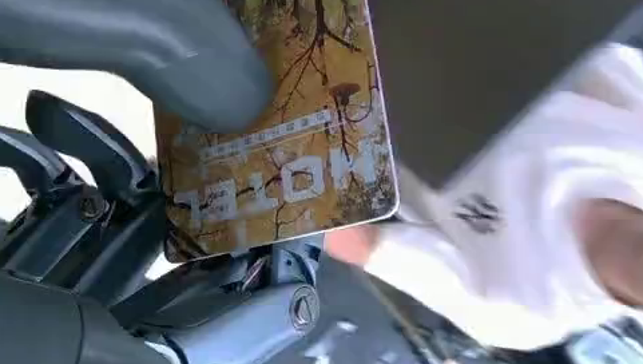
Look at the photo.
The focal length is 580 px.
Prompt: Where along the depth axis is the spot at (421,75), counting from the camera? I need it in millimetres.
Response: 415mm

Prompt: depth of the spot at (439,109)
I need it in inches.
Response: 15.4in

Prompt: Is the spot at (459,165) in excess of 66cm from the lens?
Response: no

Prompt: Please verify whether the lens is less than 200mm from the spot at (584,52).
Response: no

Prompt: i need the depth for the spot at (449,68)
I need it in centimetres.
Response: 40.6cm

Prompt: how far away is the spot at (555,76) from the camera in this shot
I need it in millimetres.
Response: 359mm

